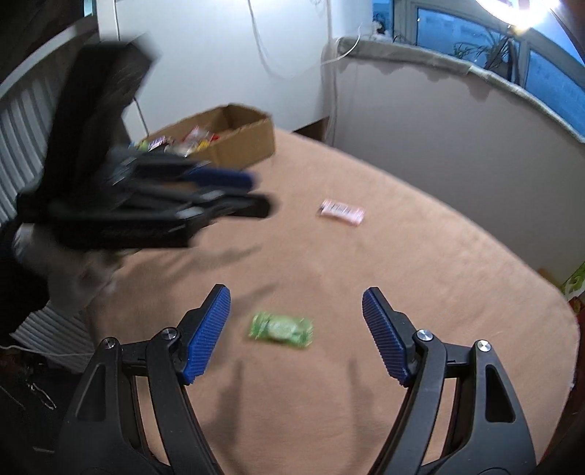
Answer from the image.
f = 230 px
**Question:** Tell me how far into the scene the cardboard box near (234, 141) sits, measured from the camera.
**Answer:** About 279 millimeters

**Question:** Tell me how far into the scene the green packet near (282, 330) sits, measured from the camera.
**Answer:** About 165 millimeters

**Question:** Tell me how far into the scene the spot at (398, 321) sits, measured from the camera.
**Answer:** About 82 millimeters

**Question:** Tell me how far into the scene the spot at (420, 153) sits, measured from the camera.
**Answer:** About 601 millimeters

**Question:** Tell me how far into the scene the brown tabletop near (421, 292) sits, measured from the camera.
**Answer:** About 179 millimeters

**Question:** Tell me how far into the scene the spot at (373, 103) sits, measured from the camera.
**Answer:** About 621 millimeters

